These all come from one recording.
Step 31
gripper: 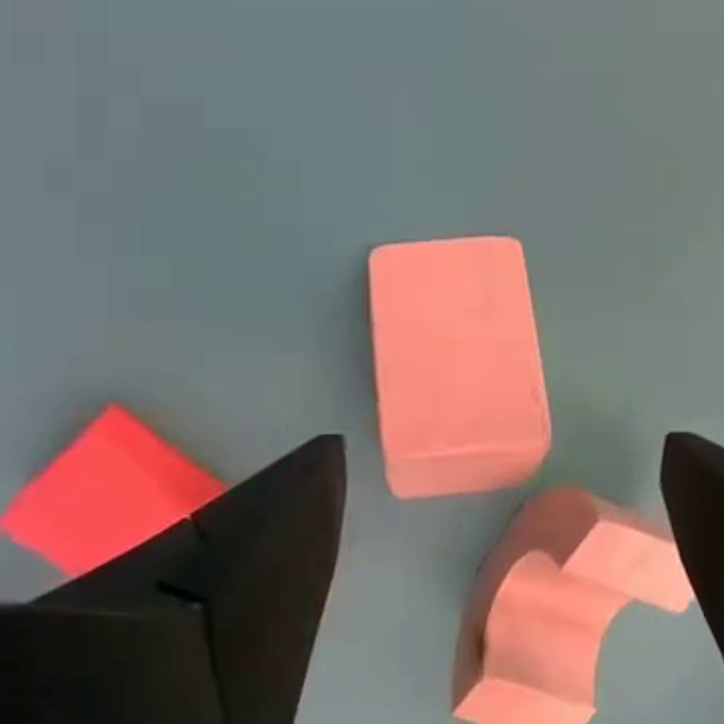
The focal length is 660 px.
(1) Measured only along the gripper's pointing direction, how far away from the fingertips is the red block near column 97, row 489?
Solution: 1.8 centimeters
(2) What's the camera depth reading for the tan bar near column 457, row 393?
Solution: 12.3 centimeters
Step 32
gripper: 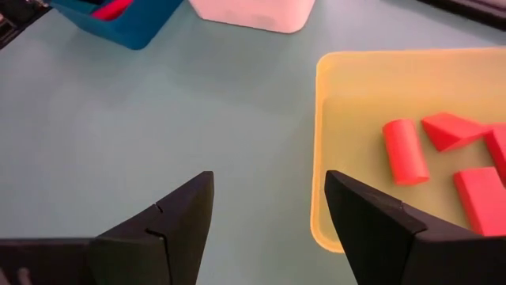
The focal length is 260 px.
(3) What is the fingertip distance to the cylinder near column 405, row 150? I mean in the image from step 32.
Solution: 19.8 centimeters
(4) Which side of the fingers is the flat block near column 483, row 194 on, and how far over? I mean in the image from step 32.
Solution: right 20.1 centimeters
